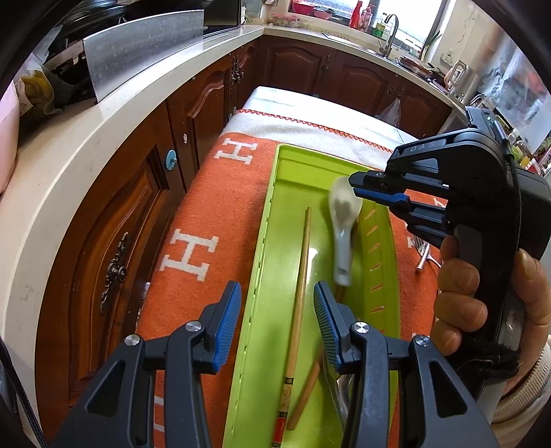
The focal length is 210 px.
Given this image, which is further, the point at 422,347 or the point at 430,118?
the point at 430,118

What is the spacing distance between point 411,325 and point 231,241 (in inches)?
8.29

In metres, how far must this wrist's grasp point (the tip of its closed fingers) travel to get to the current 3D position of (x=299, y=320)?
0.056

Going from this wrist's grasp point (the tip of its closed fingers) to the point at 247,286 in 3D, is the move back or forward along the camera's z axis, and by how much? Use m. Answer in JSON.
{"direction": "forward", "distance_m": 0.046}

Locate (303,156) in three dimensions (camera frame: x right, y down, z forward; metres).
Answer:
(0.032, -0.083, 0.214)

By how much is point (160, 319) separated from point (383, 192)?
0.222 metres

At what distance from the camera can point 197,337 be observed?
7.5 centimetres

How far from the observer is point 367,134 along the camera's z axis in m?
0.350

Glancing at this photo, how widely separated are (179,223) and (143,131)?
0.151m

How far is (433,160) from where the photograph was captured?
11.0 cm

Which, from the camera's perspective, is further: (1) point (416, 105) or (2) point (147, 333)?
(1) point (416, 105)

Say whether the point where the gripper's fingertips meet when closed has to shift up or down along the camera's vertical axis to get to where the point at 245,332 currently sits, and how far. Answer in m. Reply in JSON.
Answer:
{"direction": "down", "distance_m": 0.025}

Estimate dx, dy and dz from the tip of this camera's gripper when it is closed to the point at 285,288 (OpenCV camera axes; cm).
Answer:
(1.0, 1.2, 4.9)

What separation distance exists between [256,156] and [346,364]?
0.813 ft

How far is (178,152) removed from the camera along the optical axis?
0.353 m

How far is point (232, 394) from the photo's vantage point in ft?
0.311

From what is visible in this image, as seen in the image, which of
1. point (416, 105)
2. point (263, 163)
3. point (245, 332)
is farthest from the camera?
point (416, 105)

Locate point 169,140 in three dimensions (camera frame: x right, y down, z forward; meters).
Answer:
(-0.177, -0.159, 0.304)

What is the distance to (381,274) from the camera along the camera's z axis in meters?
0.169

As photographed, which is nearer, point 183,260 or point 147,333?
point 147,333

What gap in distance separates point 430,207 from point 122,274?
1.131ft

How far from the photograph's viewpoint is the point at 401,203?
0.533 feet

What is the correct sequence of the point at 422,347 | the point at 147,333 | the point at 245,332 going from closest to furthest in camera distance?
the point at 422,347
the point at 245,332
the point at 147,333

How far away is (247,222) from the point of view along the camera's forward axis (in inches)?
8.17

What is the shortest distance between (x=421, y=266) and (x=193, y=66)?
0.439 metres

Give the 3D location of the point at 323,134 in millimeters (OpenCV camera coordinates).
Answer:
(80, -160, 309)

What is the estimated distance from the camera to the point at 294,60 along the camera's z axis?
2.465 ft
